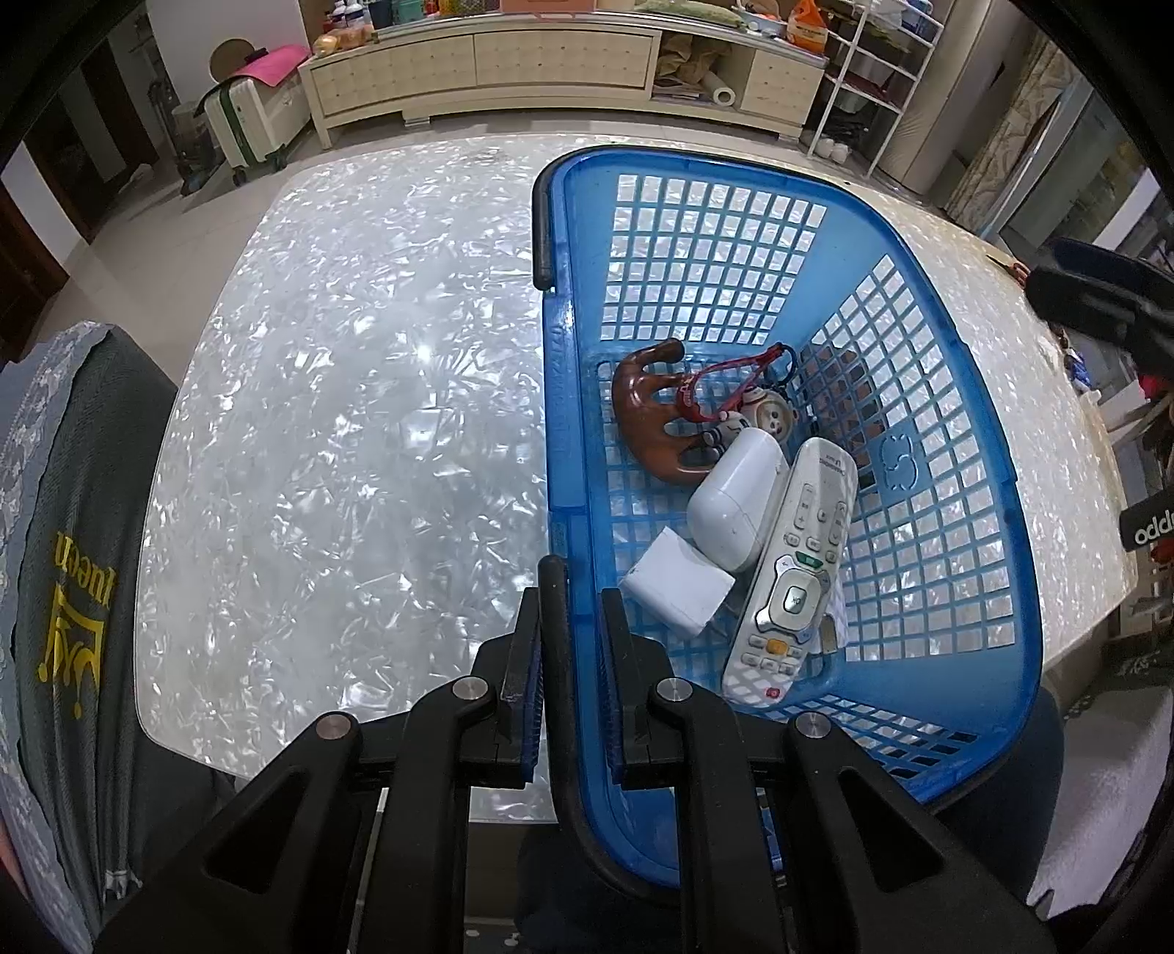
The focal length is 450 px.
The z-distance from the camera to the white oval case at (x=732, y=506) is 8.1 inches.
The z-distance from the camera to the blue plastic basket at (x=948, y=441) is 6.1 inches.
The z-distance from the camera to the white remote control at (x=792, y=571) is 7.9 inches.
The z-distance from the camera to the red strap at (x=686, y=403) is 9.6 inches.
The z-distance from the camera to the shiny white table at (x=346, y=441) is 10.1 inches.
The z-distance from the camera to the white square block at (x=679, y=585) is 8.1 inches.
